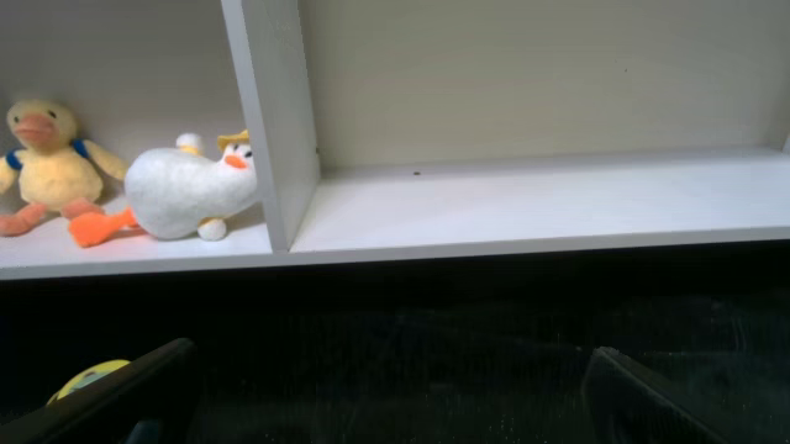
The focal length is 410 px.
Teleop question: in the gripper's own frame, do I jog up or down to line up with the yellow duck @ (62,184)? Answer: down
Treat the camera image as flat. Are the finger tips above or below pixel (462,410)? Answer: above
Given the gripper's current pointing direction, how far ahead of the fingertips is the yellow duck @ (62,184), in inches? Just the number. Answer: 10.8
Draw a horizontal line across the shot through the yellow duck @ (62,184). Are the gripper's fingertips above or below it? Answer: below
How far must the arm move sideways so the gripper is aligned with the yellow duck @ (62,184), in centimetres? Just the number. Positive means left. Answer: +32.0
